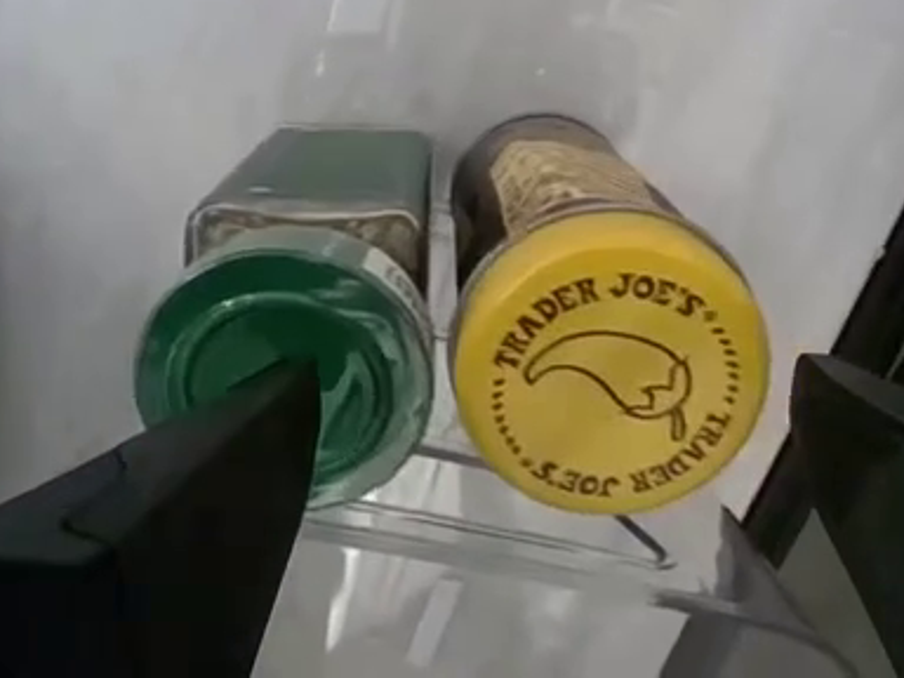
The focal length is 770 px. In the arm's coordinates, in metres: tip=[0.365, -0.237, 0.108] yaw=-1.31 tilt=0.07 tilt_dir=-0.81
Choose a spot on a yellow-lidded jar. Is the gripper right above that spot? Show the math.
Yellow-lidded jar: at (606, 354)
Spot straight below the gripper: (560, 375)
Error right in the picture ≈ 0.007 m
Error up in the picture ≈ 0.003 m
Picture right, in the arm's axes = (cos(yaw), sin(yaw)) = (cos(-1.31), sin(-1.31)) = (0.258, -0.966)
Picture up, in the arm's axes = (-sin(yaw), cos(yaw)) = (0.966, 0.258)
Move = error right × picture right + error up × picture up = 0.007 × (0.258, -0.966) + 0.003 × (0.966, 0.258) = (0.005, -0.006) m
New position = tip + move = (0.365, -0.237) + (0.005, -0.006) = (0.370, -0.243) m
Length of the move = √(0.005² + (-0.006)²) = 0.008 m
Lined up (within 0.02 m)? 0.008 < 0.02, so yes
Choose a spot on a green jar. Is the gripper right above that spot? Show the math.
Green jar: at (290, 311)
Spot straight below the gripper: (560, 375)
Error right in the picture ≈ -0.039 m
Error up in the picture ≈ 0.012 m
Picture right, in the arm's axes = (cos(yaw), sin(yaw)) = (cos(-1.31), sin(-1.31)) = (0.258, -0.966)
Picture up, in the arm's axes = (-sin(yaw), cos(yaw)) = (0.966, 0.258)
Move = error right × picture right + error up × picture up = -0.039 × (0.258, -0.966) + 0.012 × (0.966, 0.258) = (0.002, 0.041) m
New position = tip + move = (0.365, -0.237) + (0.002, 0.041) = (0.367, -0.196) m
Length of the move = √(0.002² + 0.041²) = 0.041 m
Lined up (within 0.02 m)? 0.041 ≥ 0.02, so no
